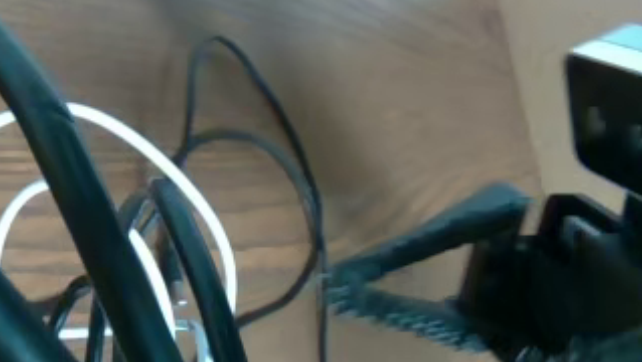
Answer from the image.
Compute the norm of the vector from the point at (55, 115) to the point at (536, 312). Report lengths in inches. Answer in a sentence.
distance from the point at (55, 115) to the point at (536, 312) is roughly 8.5 inches
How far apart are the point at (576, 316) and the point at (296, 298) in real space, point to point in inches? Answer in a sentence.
The point at (576, 316) and the point at (296, 298) are 10.4 inches apart.
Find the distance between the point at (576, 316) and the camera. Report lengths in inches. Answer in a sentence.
The distance from the camera to the point at (576, 316) is 8.9 inches.
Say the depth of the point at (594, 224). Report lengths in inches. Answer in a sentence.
The point at (594, 224) lies at roughly 9.5 inches from the camera.
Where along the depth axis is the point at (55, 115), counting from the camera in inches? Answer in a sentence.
The z-distance from the camera to the point at (55, 115) is 2.8 inches.
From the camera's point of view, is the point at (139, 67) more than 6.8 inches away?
yes
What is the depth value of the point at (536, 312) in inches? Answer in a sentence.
Seen from the camera, the point at (536, 312) lies at a depth of 9.7 inches.
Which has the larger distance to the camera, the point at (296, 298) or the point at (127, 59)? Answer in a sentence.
From the camera's viewpoint, the farther of the point at (296, 298) and the point at (127, 59) is the point at (296, 298).
